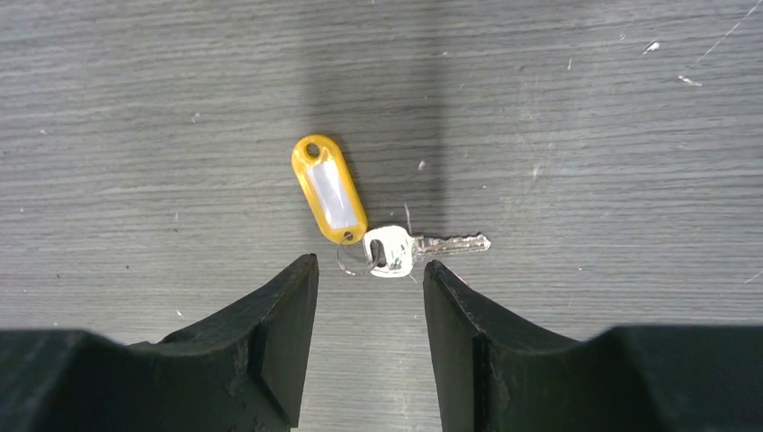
The vertical direction in the picture that takes the key to the yellow-orange tag is up.
Horizontal side of the key where the fingertips appear: left
As viewed by the camera, the yellow-orange tag sits, relative to the gripper fingers, on the left.
